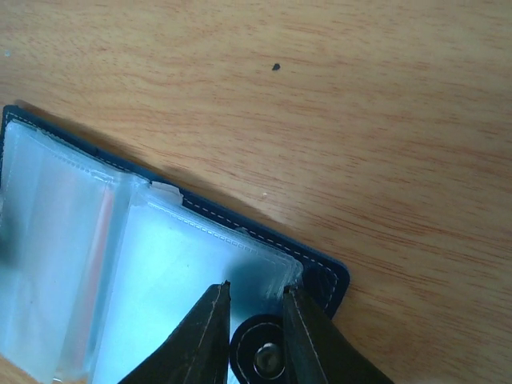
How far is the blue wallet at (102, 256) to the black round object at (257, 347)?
about 0.068 meters

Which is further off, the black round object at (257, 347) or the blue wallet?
the blue wallet

